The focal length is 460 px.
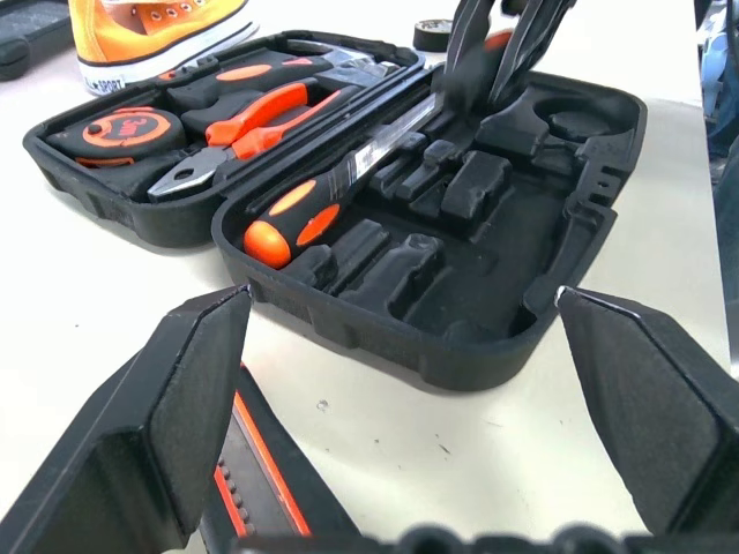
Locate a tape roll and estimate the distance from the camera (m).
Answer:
(432, 27), 0.430 m

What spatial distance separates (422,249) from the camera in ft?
0.591

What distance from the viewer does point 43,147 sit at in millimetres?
233

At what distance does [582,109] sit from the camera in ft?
0.919

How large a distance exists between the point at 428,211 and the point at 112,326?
0.472ft

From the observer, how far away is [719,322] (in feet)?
0.603

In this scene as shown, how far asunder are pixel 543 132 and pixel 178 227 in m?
0.196

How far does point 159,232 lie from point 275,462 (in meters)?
0.121

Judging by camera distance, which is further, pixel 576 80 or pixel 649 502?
pixel 576 80

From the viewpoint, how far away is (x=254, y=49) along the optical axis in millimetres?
358

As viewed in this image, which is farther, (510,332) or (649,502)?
(510,332)

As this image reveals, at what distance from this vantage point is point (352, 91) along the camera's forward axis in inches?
11.15

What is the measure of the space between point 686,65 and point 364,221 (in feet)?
1.151

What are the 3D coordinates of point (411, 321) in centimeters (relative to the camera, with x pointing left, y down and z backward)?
(-1.6, 1.7, -17.3)

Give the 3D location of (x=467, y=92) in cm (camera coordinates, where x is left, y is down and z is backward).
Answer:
(-5.7, -10.7, -26.6)

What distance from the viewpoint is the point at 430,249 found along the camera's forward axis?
7.10 inches

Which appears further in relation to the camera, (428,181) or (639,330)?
(428,181)

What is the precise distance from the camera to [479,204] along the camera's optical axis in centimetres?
20.7
